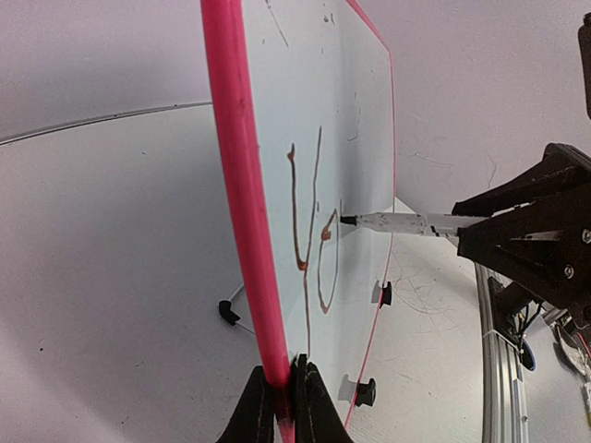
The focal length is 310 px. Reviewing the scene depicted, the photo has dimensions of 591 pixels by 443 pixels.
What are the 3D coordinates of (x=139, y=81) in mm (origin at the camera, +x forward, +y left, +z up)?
(458, 249, 226)

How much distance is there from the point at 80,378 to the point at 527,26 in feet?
3.013

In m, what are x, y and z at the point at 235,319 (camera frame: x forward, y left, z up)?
(0.279, 0.048, -0.097)

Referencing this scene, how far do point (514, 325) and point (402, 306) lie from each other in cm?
33.1

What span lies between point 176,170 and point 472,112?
634 mm

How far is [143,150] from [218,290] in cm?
23.8

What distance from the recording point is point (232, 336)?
0.270 m

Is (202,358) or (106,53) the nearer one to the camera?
(202,358)

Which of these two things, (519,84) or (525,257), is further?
(519,84)

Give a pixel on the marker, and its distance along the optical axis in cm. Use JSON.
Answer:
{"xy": [397, 221], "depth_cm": 13.4}

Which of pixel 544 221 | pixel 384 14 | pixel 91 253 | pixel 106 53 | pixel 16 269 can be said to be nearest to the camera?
pixel 544 221

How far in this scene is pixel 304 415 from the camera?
0.067m

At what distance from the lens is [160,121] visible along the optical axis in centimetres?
48.6

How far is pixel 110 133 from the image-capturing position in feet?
1.311

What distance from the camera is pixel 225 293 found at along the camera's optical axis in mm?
303

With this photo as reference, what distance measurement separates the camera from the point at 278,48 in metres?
0.070

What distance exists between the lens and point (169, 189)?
1.237 ft

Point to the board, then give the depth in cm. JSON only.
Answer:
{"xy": [314, 92], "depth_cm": 9.7}

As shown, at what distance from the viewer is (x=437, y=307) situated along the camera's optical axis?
45.8 centimetres
